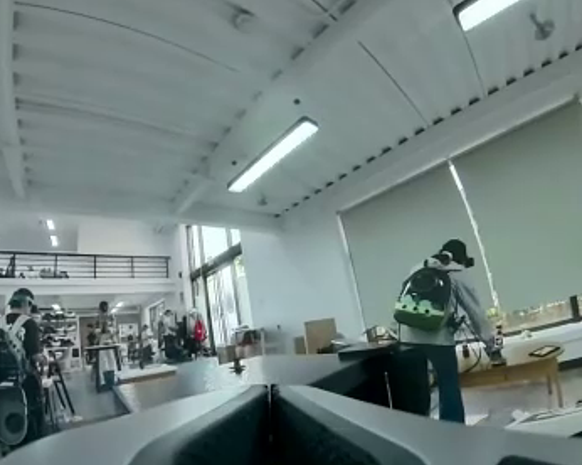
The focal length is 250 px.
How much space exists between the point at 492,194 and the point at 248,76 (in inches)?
118.94

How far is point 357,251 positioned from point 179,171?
9.097 feet

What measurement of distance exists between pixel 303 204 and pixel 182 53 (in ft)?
10.10

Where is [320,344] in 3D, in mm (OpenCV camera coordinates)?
(490, 1773, 3813)

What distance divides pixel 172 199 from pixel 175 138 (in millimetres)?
1265

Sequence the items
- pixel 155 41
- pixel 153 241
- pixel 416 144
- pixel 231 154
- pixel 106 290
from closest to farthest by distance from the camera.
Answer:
pixel 155 41 < pixel 231 154 < pixel 416 144 < pixel 106 290 < pixel 153 241

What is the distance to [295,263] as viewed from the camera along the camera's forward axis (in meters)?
4.43

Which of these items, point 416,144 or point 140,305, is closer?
point 416,144

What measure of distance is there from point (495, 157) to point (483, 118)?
1.622 ft

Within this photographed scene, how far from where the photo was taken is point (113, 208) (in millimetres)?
2898

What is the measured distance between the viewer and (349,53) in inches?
74.09

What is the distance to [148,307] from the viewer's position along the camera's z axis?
14.165 ft

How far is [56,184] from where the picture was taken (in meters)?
2.37

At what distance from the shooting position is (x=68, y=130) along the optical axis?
5.956 ft

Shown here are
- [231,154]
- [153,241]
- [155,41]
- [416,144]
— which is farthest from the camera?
[153,241]

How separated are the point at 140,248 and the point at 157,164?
2.52 m

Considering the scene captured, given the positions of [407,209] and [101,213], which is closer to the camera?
[101,213]

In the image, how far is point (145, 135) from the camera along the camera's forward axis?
7.304ft

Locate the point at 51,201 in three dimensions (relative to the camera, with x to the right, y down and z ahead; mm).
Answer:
(-2897, -467, 2380)

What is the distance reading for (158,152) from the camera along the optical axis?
2502mm

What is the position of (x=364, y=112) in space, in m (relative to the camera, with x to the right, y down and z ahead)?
(0.788, -1.296, 2.622)

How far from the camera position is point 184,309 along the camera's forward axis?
15.110 ft

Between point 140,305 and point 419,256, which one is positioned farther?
point 140,305
